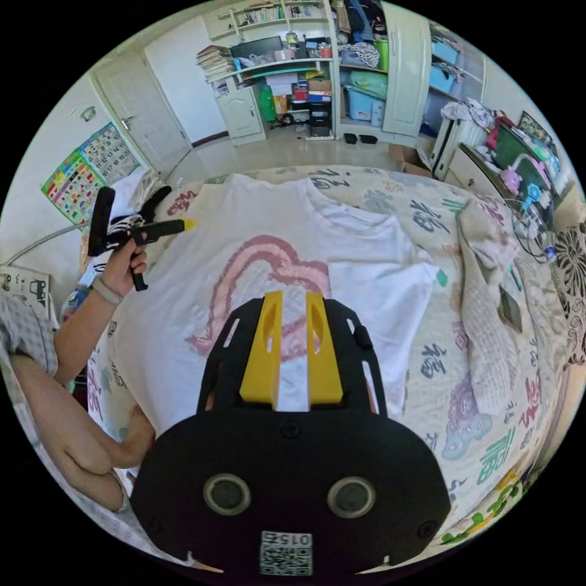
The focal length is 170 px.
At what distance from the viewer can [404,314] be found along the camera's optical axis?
0.761ft

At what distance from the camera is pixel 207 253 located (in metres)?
0.309

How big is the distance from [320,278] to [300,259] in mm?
49

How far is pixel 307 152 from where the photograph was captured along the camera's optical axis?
1079mm

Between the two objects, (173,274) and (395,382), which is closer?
(395,382)

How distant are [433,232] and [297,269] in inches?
11.84

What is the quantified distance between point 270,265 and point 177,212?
355 mm

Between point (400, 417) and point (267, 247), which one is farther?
point (267, 247)

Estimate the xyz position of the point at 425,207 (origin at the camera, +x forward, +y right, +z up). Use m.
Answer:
(0.299, 0.309, 0.209)

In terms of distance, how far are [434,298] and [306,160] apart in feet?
4.271

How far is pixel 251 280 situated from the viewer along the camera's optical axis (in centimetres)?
27.7

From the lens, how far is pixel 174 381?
23.1 cm

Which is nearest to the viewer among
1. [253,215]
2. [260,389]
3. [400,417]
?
[260,389]

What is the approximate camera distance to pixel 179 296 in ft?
0.933

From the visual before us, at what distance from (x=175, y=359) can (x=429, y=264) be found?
0.478 m

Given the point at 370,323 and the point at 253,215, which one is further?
the point at 253,215

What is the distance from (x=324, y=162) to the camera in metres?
1.006

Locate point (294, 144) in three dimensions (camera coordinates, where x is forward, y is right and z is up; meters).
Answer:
(1.153, 0.003, 1.320)

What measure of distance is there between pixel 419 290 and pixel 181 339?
410 mm

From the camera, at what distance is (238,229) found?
0.320 meters

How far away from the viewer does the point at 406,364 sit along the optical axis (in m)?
0.208

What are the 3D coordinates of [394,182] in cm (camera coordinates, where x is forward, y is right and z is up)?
(33.5, 25.3, 28.8)

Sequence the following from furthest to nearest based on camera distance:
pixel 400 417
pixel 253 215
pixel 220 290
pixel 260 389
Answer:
pixel 253 215, pixel 220 290, pixel 400 417, pixel 260 389
